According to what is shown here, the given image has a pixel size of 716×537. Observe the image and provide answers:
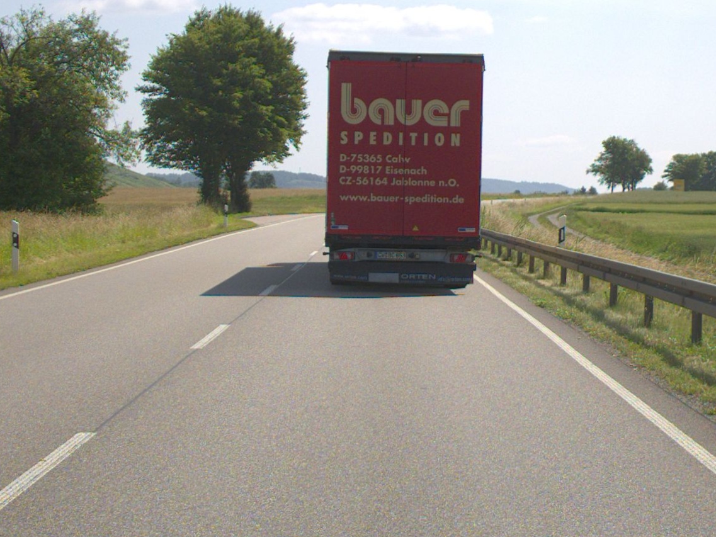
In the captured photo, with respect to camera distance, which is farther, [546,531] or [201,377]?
[201,377]

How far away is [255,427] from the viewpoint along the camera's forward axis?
46.7ft

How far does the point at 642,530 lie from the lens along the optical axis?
10.1 meters

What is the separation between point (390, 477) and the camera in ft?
38.8

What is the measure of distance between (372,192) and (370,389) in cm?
1750

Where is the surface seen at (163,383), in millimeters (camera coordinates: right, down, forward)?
(-1572, 922, 17524)

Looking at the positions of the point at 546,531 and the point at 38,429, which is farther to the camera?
the point at 38,429

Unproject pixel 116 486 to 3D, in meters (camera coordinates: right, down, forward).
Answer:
(-1.28, 1.14, 11.45)

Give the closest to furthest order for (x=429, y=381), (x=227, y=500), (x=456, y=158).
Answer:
(x=227, y=500) < (x=429, y=381) < (x=456, y=158)

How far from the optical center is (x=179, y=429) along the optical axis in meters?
14.2

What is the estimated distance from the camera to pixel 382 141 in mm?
34501

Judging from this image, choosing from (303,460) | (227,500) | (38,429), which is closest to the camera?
(227,500)

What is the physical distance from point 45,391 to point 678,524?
763cm

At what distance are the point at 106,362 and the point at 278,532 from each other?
9.98 m

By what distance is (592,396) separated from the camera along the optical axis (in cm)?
1688

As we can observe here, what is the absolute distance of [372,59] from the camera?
1357 inches

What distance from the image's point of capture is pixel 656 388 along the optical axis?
58.1 ft

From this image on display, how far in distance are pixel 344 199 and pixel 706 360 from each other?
46.0ft

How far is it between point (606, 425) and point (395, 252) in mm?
19864

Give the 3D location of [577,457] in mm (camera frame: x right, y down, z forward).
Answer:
(1312, 1121, 12881)

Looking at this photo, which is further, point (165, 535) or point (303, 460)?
point (303, 460)

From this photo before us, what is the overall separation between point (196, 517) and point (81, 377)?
7877 millimetres

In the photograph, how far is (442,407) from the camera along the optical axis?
15788mm
